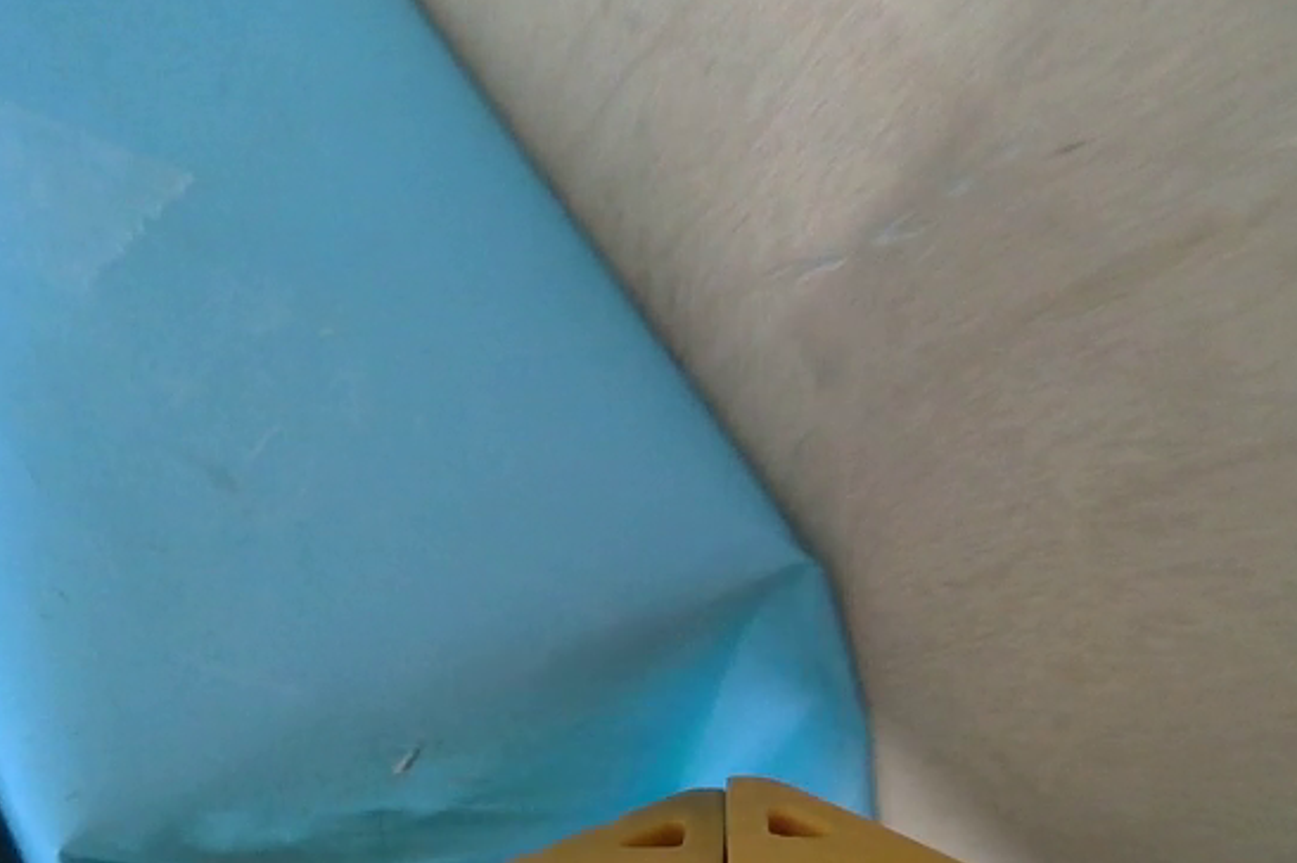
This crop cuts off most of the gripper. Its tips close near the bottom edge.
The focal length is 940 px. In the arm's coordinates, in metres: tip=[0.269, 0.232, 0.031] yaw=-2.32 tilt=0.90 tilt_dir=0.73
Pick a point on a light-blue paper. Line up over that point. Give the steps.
Light-blue paper: at (382, 574)
Going straight down, the gripper lands at: (827, 776)
Offset right in the image ≈ -0.012 m
Offset up in the image ≈ 0.032 m
Image right, in the arm's axes = (cos(yaw), sin(yaw)) = (cos(-2.32), sin(-2.32)) = (-0.681, -0.732)
Image up, in the arm's axes = (-sin(yaw), cos(yaw)) = (0.732, -0.681)
Move = offset right × image right + offset up × image up = -0.012 × (-0.681, -0.732) + 0.032 × (0.732, -0.681) = (0.032, -0.013) m
Goal = tip + move = (0.269, 0.232) + (0.032, -0.013) = (0.301, 0.219) m
Length of the move = √(0.032² + (-0.013)²) = 0.035 m
Lined up before moving (within 0.02 m)? 0.035 ≥ 0.02, so no
